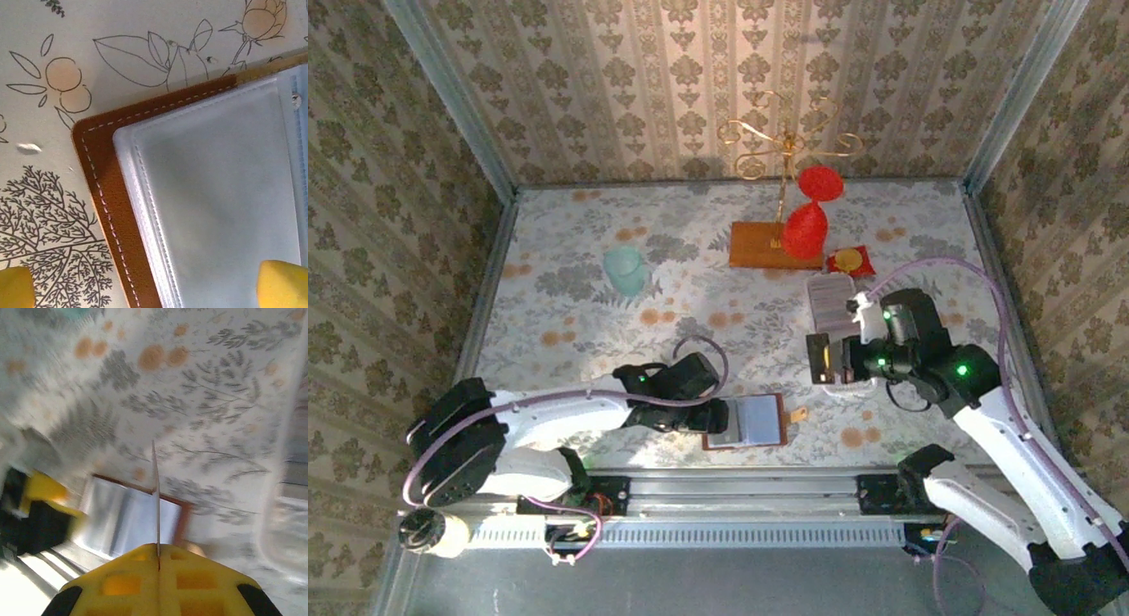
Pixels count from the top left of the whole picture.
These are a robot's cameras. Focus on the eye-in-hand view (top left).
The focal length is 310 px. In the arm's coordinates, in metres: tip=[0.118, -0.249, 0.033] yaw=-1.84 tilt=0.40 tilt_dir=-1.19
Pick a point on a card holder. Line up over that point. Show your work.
Card holder: at (216, 213)
Going straight down, the gripper lands at: (133, 259)
Offset right in the picture ≈ 0.027 m
Offset up in the picture ≈ 0.016 m
Picture right, in the arm's axes = (cos(yaw), sin(yaw)) = (cos(-1.84), sin(-1.84)) = (-0.266, -0.964)
Picture up, in the arm's axes = (-sin(yaw), cos(yaw)) = (0.964, -0.266)
Move = offset right * picture right + offset up * picture up = 0.027 * (-0.266, -0.964) + 0.016 * (0.964, -0.266) = (0.008, -0.030) m
Goal = tip + move = (0.118, -0.249) + (0.008, -0.030) = (0.126, -0.279) m
Distance to move = sqrt(0.008^2 + (-0.030)^2) = 0.031 m
Lined up before moving (within 0.02 m)? 0.031 >= 0.02, so no
